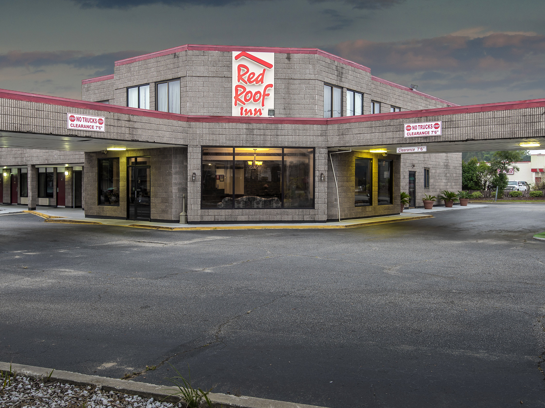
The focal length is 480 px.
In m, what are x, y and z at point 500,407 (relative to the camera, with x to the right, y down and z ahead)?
(1.95, 1.74, 4.16)

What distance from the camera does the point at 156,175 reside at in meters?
21.8

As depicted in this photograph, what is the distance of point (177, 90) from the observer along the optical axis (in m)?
22.6

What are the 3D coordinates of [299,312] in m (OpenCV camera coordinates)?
(0.40, 1.60, 7.13)

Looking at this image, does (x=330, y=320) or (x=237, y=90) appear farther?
(x=237, y=90)

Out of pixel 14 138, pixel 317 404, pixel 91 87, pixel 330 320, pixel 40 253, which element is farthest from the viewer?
pixel 91 87

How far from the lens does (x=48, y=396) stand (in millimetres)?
4258

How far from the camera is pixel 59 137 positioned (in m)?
16.8

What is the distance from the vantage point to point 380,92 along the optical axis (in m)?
28.7

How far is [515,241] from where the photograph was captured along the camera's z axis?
15.8m

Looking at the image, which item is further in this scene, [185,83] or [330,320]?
[185,83]

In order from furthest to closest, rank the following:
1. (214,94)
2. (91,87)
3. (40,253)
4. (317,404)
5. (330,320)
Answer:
(91,87) > (214,94) > (40,253) > (330,320) > (317,404)

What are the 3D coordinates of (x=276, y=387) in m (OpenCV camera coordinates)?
(0.04, 1.71, 4.50)

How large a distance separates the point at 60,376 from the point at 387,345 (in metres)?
3.57

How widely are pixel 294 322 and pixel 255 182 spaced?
14.9 metres

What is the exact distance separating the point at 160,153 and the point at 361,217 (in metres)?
10.5

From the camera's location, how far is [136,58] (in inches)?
941

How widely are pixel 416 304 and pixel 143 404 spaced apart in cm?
480

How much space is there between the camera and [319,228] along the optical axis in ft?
64.6

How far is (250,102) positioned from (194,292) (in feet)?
50.2

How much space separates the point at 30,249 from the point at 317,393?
39.7 ft

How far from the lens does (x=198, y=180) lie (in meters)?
20.8

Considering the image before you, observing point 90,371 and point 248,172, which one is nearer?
point 90,371
